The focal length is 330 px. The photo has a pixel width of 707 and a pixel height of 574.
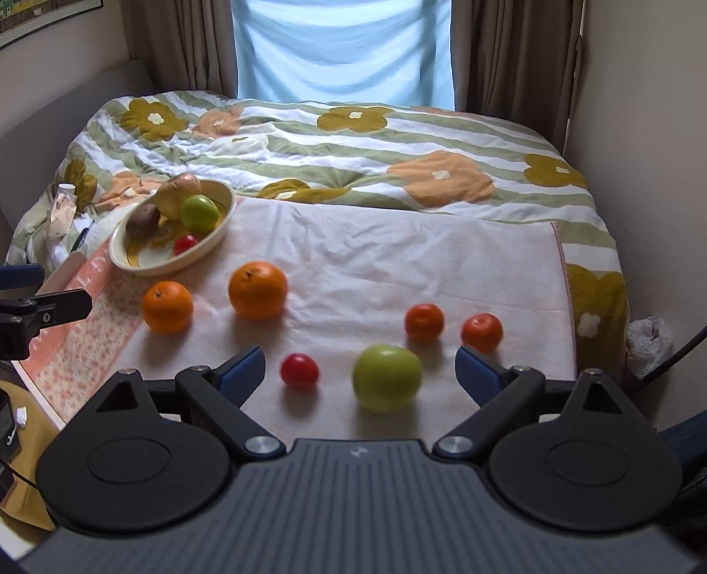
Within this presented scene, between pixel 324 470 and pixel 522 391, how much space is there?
5.5 centimetres

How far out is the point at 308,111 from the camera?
1.16m

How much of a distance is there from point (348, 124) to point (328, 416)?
1033 millimetres

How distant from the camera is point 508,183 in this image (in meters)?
0.81

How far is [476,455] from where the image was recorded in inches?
2.17

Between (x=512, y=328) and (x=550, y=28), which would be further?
(x=550, y=28)

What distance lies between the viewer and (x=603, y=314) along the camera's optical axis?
497 mm

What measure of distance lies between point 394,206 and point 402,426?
58.7 cm

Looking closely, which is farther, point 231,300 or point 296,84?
point 296,84

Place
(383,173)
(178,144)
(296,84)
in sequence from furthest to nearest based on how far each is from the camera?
(296,84)
(178,144)
(383,173)

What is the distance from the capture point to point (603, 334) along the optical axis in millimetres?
493

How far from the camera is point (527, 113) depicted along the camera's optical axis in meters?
1.20

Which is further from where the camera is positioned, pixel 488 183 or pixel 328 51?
pixel 328 51

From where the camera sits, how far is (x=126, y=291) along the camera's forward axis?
1.140 feet

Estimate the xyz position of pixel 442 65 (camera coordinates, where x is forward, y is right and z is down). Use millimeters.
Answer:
(1309, 406, -984)

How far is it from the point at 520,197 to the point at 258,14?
4.944ft

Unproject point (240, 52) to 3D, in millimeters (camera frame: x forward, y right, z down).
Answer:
(1384, -617, -1164)

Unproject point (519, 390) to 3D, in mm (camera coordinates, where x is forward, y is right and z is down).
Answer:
(75, 43, 32)

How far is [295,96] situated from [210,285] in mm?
1507

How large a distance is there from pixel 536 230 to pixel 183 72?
175.9 cm

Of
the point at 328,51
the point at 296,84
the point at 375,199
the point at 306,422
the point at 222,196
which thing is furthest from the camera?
the point at 296,84

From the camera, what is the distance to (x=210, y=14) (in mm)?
1115

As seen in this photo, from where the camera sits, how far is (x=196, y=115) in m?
1.25
